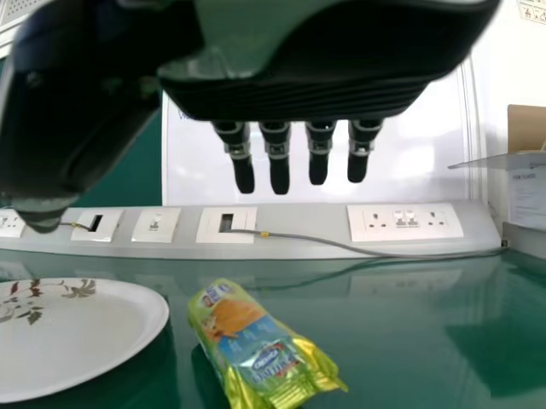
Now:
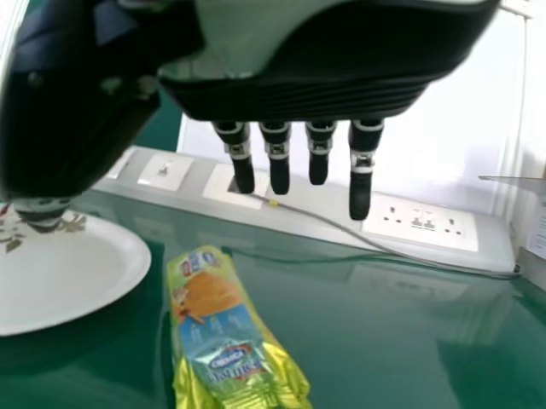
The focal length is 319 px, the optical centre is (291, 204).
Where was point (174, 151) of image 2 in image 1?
[160, 205]
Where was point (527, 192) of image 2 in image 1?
[497, 170]
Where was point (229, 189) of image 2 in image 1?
[221, 231]
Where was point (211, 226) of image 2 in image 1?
[211, 268]
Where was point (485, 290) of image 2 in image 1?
[478, 269]
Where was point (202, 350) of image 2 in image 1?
[244, 356]
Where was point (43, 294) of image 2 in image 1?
[78, 353]
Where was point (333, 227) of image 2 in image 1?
[324, 244]
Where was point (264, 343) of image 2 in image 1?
[293, 339]
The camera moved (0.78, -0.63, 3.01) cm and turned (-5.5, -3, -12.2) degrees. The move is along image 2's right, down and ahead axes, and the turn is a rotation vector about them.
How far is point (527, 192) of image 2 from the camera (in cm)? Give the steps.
Match in image 1: (497, 170)
Lens distortion: too large to triangulate
Depth by eye: about 54.8 cm
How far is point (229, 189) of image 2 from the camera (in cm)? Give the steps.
Match in image 1: (221, 231)
Lens distortion: small
With the camera's turn undone = (221, 231) rotated by (5.5, 3, 12.2) degrees = (237, 187)
Shift in x = 237 - 229 = 8 px, too small to triangulate
Depth by eye: about 56.8 cm
